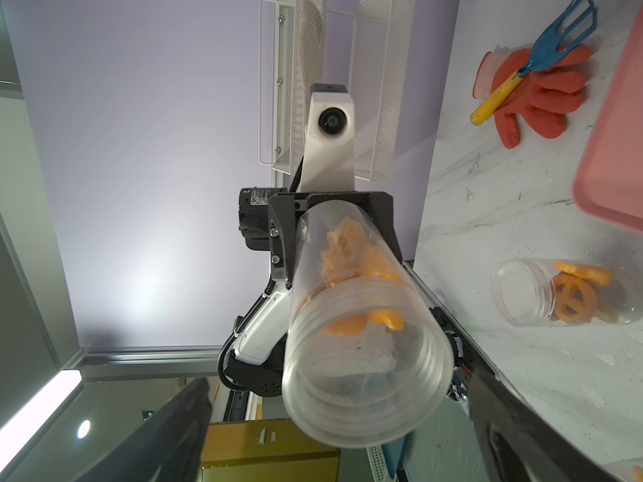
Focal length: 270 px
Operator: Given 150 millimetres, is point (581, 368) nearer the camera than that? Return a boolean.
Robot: False
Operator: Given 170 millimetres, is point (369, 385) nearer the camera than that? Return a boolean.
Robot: True
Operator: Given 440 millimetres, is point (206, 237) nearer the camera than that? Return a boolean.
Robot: False
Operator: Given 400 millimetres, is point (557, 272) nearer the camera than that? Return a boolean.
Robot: True
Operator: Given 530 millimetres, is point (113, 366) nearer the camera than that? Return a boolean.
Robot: False
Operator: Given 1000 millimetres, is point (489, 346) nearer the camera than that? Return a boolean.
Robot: True
